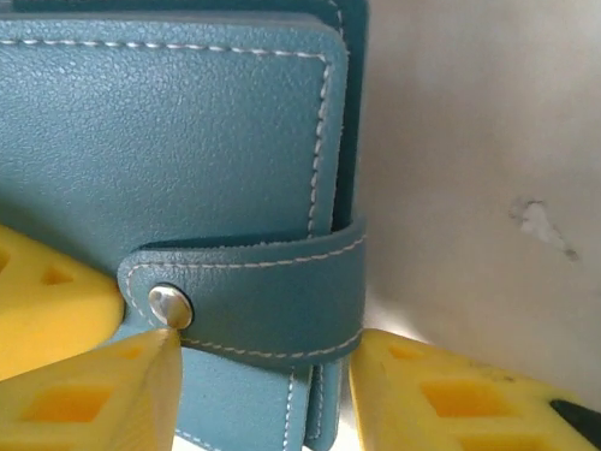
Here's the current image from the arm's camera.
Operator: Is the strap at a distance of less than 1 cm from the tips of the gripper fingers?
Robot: no
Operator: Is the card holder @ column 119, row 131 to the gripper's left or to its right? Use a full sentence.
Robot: The side of the gripper that the card holder is on is the left.
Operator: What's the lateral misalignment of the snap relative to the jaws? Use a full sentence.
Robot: The left-right offset of the snap with respect to the end effector is 2 cm to the left.
